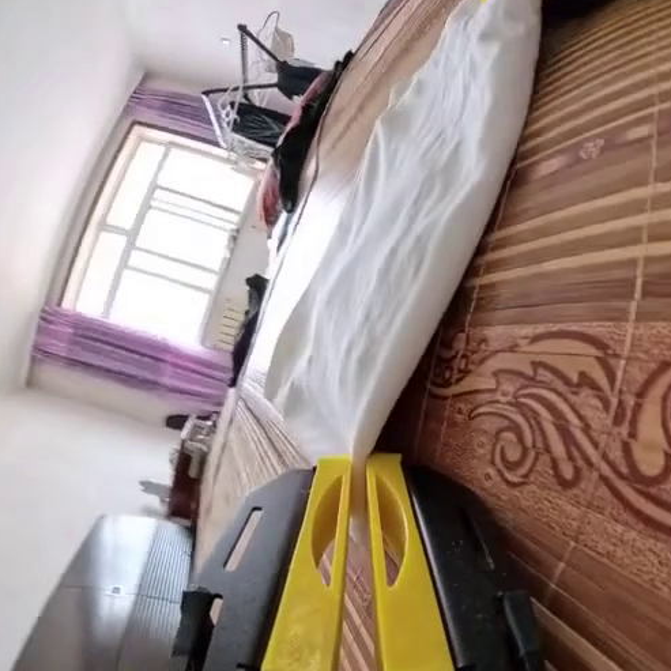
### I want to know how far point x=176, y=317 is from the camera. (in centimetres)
550.5 centimetres.

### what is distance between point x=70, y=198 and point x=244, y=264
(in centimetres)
271.6 centimetres or so.

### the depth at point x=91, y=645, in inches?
It's about 50.7 inches away.

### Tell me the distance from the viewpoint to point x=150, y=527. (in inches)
Estimated at 99.7 inches.

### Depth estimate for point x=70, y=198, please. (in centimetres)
The camera is 463.8 centimetres from point x=70, y=198.

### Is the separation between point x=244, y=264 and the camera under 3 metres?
No.

